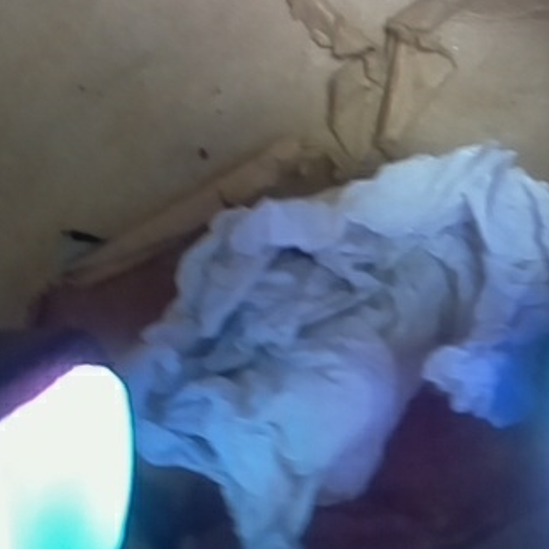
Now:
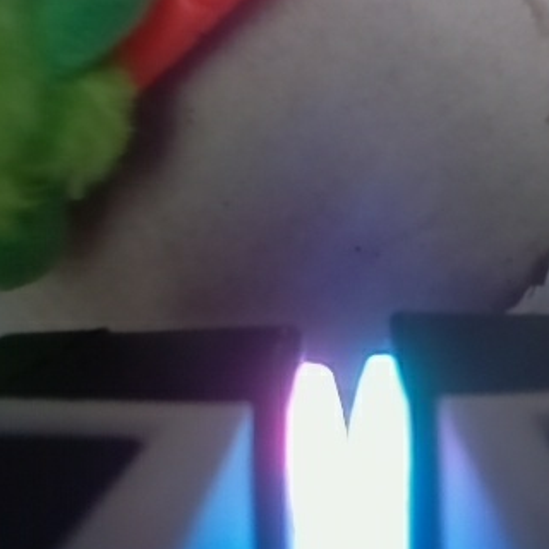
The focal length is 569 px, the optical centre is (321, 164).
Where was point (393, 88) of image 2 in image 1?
out of view
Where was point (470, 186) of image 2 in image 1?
[180, 23]
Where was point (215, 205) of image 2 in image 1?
out of view
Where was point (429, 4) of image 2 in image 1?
out of view
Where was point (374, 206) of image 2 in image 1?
[95, 45]
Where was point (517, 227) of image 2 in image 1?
[225, 60]
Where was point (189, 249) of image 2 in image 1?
out of view
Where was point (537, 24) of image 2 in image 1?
out of view
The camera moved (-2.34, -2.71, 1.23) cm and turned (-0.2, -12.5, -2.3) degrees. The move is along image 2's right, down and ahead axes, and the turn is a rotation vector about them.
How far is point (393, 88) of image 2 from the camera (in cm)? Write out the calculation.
Match in image 1: out of view, so can't triangulate
Estimated depth: about 8.1 cm
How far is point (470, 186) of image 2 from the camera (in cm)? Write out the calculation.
Match in image 1: (180, 23)
Lens distortion: small
Corrected for the turn = (180, 23) rotated by (0.2, 12.5, 2.3) degrees = (312, 22)
Disparity in y = 22 - 186 = -164 px
Pixels from centre = 22 - 164 = -142 px
Depth = (focal length * move down - pixels from centre * move ahead) / disparity = (569 * (-2.71) - (-142) * 1.23) / (-164) = (-1541.99 - (-174.66)) / (-164) = -1367.33 / (-164) = 8.3 cm
